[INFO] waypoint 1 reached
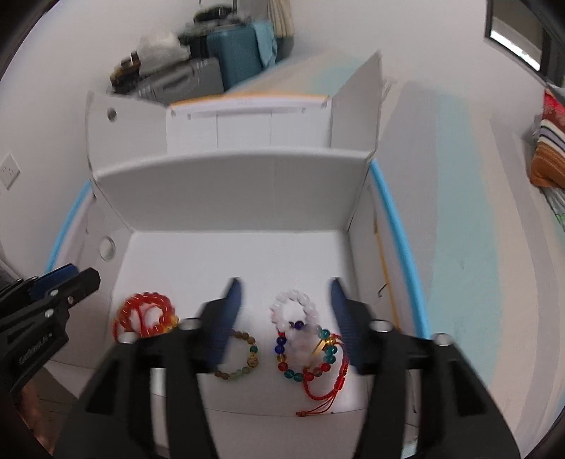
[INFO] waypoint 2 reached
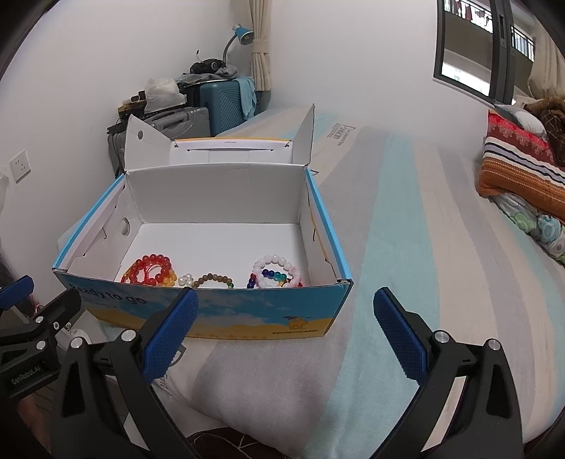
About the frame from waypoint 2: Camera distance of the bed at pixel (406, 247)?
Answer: ~15.2 inches.
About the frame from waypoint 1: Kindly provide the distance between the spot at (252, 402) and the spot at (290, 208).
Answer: ~8.6 inches.
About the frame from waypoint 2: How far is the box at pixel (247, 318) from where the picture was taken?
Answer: ~7.8 inches.
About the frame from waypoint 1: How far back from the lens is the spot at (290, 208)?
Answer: ~9.9 inches.
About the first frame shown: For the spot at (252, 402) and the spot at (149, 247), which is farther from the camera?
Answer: The spot at (149, 247).
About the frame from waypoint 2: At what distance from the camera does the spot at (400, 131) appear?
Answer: ~40.5 inches.
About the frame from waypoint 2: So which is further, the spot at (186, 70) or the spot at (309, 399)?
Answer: The spot at (186, 70).
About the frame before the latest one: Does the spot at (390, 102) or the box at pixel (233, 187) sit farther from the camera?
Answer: The spot at (390, 102).
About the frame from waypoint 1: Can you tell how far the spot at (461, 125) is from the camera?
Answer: ~21.2 inches.
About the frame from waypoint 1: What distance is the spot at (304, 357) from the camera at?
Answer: ~7.6 inches.
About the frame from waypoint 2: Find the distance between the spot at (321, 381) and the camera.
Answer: ~8.0 inches.
